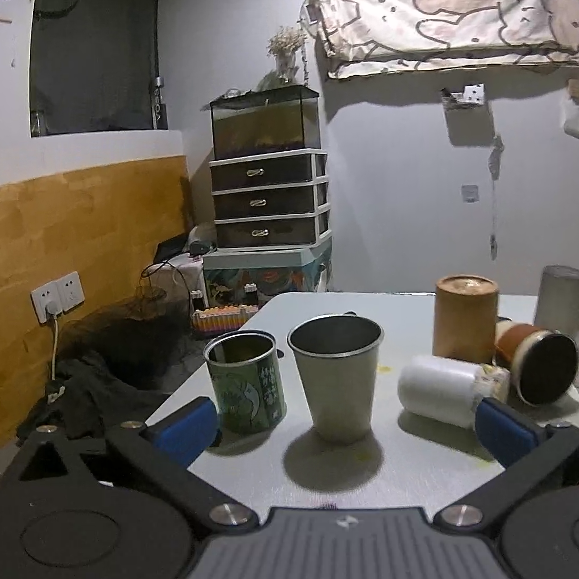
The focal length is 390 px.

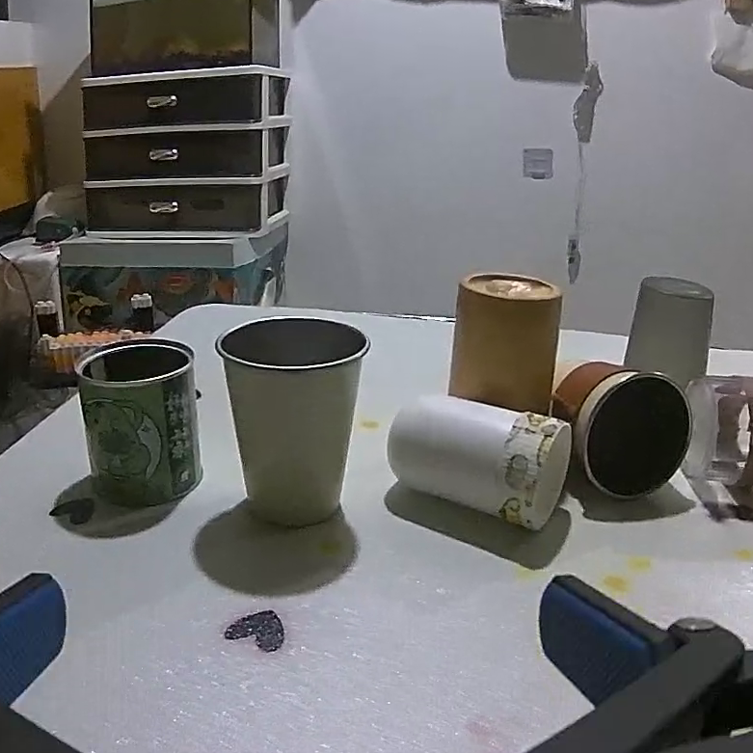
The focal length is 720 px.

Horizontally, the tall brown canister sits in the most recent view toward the right.
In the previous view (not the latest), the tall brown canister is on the right.
